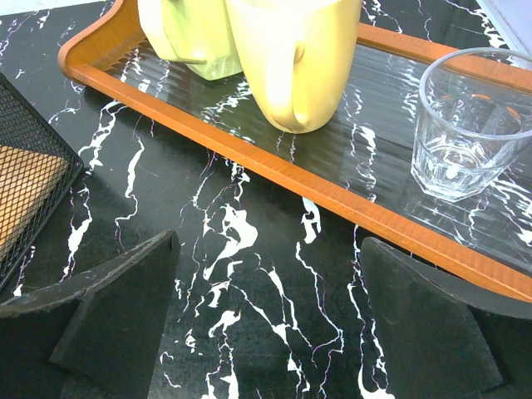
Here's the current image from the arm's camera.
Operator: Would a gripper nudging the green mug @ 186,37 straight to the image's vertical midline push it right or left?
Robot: Right
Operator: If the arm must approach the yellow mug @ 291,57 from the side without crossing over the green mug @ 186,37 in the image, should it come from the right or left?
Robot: Right
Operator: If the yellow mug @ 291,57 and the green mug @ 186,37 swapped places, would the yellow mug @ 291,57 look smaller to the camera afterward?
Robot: Yes
